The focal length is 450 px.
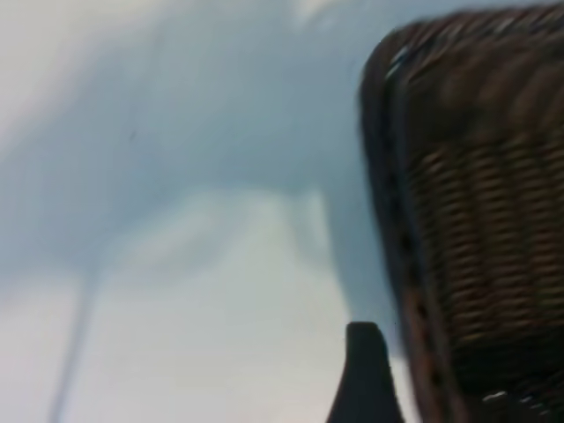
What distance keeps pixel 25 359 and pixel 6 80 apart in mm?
147

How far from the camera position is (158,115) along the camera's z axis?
9.79 inches

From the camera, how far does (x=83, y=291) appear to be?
244 mm

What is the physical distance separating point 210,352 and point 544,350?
0.598ft

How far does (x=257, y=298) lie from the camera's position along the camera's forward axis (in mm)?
247

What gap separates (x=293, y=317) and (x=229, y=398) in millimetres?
55

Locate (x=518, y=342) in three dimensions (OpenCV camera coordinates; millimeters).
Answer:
(127, 78, 251)

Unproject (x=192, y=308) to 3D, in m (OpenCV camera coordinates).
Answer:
(-0.051, 0.059, 0.245)

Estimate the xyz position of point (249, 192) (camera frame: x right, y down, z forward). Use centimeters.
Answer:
(-2.0, -0.4, 24.5)

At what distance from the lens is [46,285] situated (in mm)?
241

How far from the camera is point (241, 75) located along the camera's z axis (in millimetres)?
251

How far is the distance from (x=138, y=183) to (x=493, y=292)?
0.203 meters

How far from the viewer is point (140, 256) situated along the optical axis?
24.5cm

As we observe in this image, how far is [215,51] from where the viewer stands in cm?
25.1

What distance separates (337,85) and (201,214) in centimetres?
10.3

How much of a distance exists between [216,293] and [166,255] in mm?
34

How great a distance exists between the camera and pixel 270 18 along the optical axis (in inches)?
9.98

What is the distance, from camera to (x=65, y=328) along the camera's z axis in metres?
0.242
